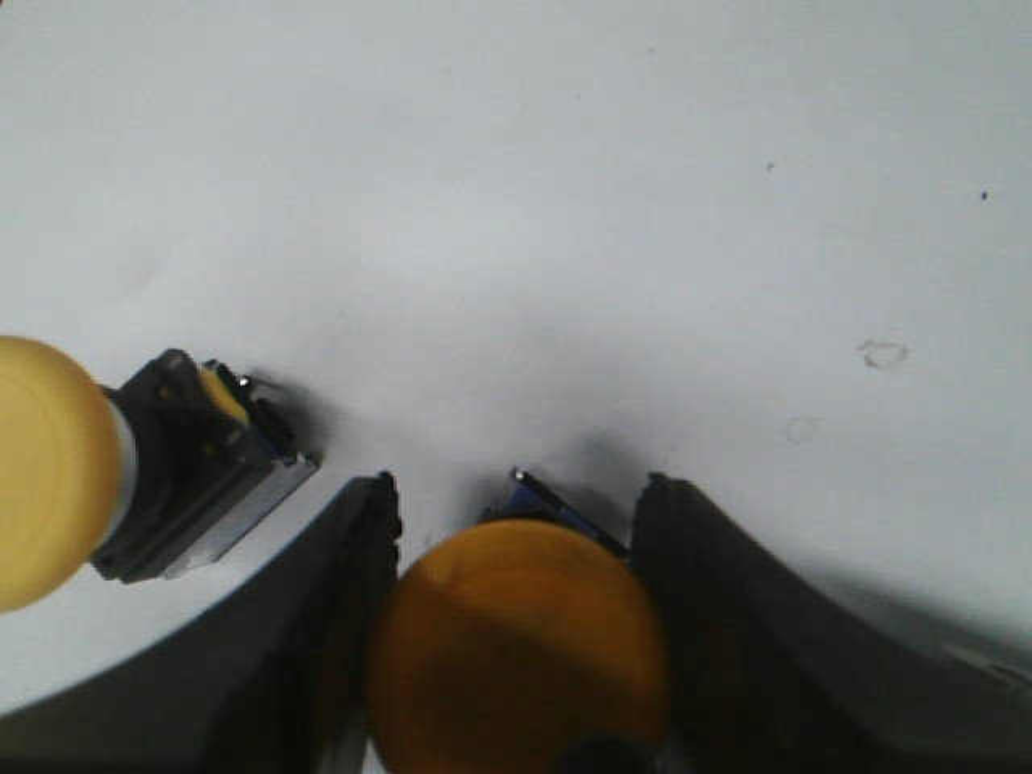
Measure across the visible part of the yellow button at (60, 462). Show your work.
Actual size ≈ 3.1 cm
Opposite edges: (60, 352), (60, 584)
Size in pixels = 584 - 352 = 232 px
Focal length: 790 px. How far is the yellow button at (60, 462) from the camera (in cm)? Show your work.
Depth = focal length * actual size / size in pixels = 790 * 3.1 / 232 = 10.6 cm
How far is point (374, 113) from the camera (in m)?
0.192
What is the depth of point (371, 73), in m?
0.194
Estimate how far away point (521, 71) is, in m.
0.189
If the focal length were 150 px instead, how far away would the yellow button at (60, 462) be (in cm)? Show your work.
Depth = focal length * actual size / size in pixels = 150 * 3.1 / 232 = 2.0 cm
